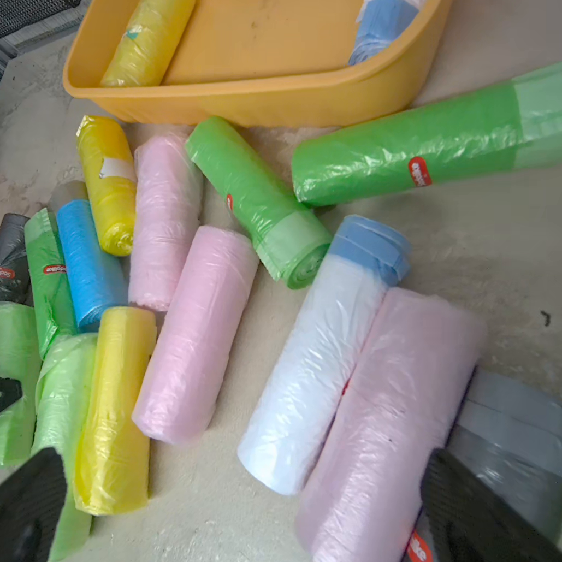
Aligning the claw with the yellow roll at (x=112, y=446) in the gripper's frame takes 92 mm left and 130 mm down.
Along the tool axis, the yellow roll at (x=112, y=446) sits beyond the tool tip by 114 mm.
